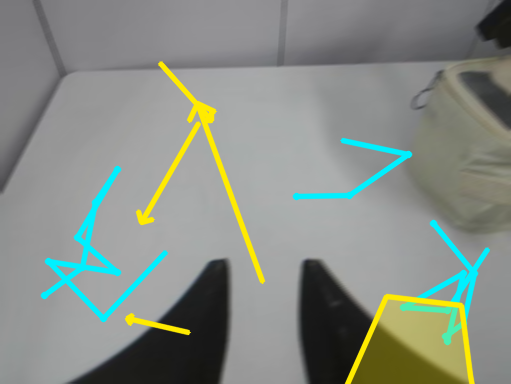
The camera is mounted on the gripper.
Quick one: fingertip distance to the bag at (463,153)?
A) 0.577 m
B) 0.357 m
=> B
